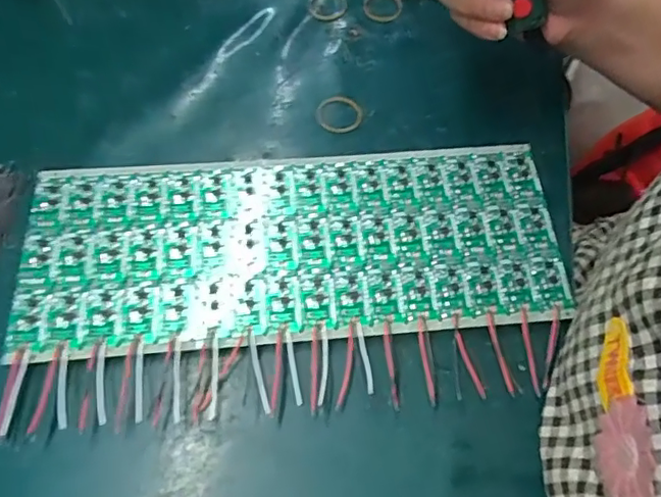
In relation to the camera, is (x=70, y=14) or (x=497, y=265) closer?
(x=497, y=265)

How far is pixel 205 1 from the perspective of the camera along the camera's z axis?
0.428 meters

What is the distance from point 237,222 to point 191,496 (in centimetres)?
14.3

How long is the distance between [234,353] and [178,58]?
0.723 feet

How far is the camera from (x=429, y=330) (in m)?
0.326

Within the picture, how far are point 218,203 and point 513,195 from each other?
18.2 centimetres

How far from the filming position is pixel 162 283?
0.332 m

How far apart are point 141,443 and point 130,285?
0.269 ft

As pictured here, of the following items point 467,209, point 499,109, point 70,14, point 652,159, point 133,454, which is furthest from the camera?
point 652,159

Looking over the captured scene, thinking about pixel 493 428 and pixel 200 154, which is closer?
pixel 493 428

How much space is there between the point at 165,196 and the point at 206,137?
5.0cm

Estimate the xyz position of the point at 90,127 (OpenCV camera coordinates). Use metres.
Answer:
(-0.161, -0.083, 0.387)

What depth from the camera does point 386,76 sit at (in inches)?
15.97

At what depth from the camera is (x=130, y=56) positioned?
0.420 m

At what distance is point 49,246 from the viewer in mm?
339

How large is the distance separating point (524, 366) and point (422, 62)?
0.220 metres

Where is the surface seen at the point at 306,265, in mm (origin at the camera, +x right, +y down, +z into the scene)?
(-13, 8, 337)

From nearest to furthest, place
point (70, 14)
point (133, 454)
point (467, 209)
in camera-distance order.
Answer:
point (133, 454) < point (467, 209) < point (70, 14)

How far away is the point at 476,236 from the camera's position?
1.131 feet

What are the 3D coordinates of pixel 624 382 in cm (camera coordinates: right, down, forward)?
(11.6, 5.1, 23.0)

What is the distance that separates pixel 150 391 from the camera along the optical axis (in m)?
0.318

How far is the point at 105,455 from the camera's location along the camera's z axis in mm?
309

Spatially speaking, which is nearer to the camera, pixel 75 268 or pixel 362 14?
pixel 75 268
